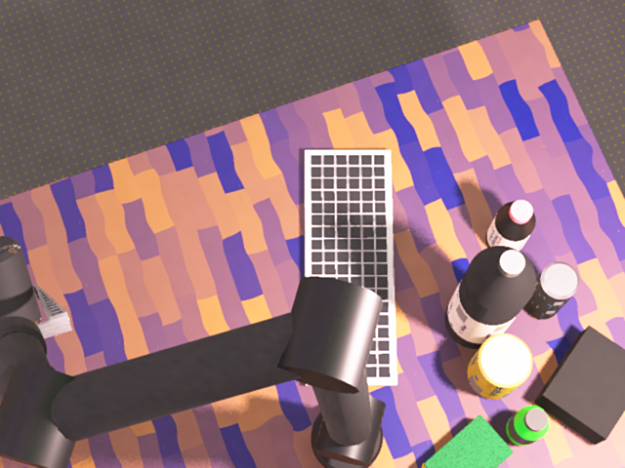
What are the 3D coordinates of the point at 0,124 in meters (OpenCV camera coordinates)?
(-0.708, -0.249, 2.621)

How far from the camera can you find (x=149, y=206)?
1.730 metres

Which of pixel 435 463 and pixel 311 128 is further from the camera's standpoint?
pixel 311 128

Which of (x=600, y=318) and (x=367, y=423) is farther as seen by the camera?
(x=600, y=318)

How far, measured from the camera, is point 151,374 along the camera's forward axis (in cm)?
101.2

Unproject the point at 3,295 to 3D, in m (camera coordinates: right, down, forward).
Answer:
(-0.345, 0.069, 1.288)

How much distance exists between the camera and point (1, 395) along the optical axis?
108.6cm

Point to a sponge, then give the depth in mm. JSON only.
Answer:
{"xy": [472, 448], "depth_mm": 1592}

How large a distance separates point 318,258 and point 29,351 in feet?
2.078

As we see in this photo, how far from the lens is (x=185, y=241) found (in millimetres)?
1715

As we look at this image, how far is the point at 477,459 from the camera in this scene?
5.208 ft

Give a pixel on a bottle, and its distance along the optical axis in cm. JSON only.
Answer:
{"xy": [527, 425], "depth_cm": 153.9}

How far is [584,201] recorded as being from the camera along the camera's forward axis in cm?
174.1

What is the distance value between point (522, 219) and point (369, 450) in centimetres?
38.1

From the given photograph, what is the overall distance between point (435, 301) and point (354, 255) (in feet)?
0.444

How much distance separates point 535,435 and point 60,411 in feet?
2.481

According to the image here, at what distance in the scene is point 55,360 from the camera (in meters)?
1.660

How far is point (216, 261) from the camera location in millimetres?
1706
